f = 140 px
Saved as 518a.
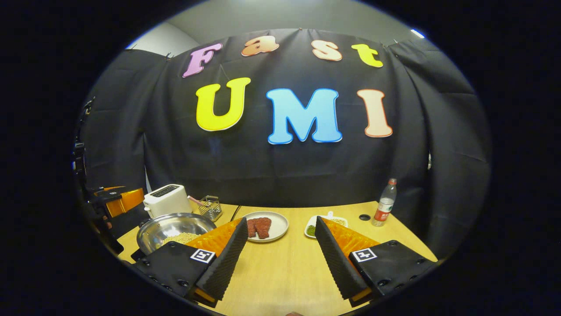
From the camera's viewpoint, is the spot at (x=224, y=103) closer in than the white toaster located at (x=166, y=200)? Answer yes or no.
no
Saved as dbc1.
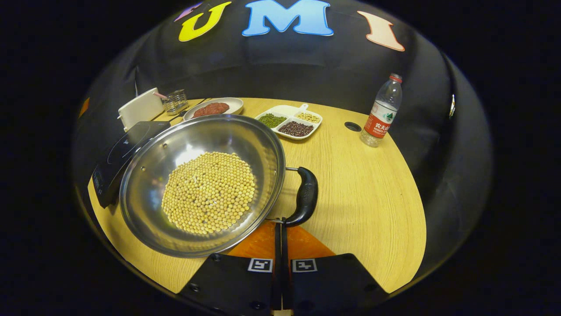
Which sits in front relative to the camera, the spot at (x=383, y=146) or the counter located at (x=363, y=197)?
Out of the spot at (x=383, y=146) and the counter located at (x=363, y=197), closest to the camera is the counter located at (x=363, y=197).
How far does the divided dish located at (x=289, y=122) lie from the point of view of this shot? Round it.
From the viewpoint of this photo, the divided dish located at (x=289, y=122) is 37 cm away.
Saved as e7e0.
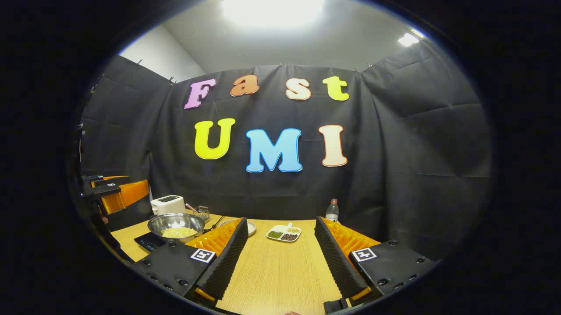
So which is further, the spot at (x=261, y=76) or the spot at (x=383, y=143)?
Checking the spot at (x=261, y=76) against the spot at (x=383, y=143), the farther from the camera turns out to be the spot at (x=261, y=76).
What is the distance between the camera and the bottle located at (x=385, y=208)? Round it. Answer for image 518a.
The estimated depth of the bottle located at (x=385, y=208) from the camera is 40 cm.
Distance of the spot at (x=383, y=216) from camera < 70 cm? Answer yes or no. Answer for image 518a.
yes
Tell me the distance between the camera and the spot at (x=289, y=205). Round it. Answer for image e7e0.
The spot at (x=289, y=205) has a depth from the camera of 87 cm.
